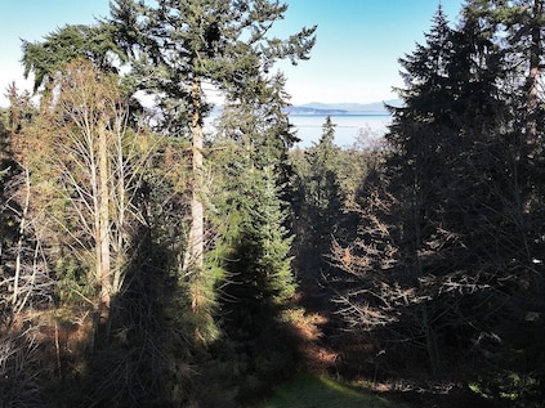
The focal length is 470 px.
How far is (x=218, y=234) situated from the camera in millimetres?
21188

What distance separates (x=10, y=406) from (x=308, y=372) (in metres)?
13.7

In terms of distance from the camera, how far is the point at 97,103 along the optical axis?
48.8 feet

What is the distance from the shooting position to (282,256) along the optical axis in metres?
23.6

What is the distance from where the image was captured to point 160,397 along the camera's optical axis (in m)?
14.8

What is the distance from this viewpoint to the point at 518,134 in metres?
14.5

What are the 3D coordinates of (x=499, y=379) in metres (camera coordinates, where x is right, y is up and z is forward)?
(5.27, -4.05, 11.71)

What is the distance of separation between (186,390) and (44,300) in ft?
46.5

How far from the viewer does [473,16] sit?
1732 centimetres

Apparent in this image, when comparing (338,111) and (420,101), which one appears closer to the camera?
(420,101)

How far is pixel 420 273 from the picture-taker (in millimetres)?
17035

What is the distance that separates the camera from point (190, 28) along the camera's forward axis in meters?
15.7

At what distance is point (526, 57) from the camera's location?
1707cm

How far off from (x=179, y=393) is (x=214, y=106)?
33.2ft

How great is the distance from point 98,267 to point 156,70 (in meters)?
6.96

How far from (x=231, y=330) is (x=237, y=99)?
33.5 feet

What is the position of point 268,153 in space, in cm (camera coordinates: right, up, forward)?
(-25, 290, 2672)

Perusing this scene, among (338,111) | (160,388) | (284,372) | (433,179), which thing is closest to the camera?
(160,388)

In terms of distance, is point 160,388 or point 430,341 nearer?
point 160,388

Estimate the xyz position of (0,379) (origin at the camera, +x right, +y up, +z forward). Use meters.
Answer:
(-5.70, -3.65, 9.87)

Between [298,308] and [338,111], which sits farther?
[338,111]

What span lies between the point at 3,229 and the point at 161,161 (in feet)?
42.7

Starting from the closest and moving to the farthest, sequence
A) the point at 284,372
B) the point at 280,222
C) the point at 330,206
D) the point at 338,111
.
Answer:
the point at 284,372
the point at 280,222
the point at 330,206
the point at 338,111
